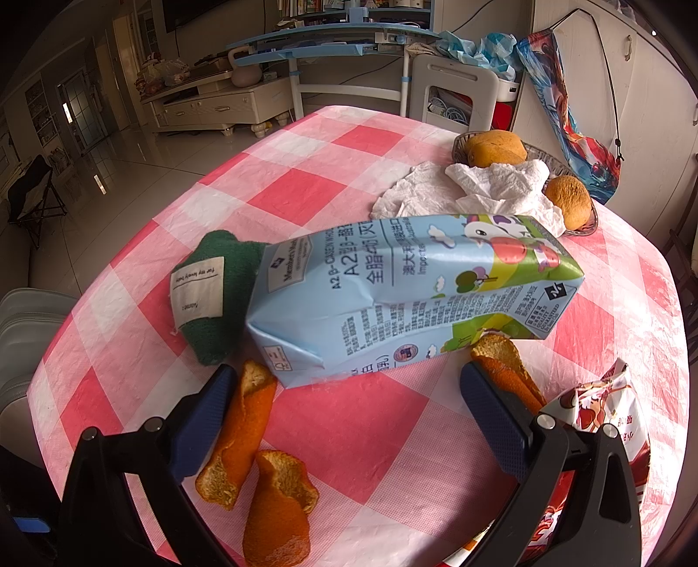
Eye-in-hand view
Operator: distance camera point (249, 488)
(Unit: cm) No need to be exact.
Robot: 7 cm.
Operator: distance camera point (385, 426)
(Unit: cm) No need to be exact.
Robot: 9 cm.
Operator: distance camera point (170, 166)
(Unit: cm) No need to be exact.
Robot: 108 cm.
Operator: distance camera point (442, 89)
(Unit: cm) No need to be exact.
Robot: 96 cm.
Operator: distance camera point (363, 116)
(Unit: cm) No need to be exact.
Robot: 24 cm.
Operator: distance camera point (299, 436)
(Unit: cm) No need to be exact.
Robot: 9 cm.
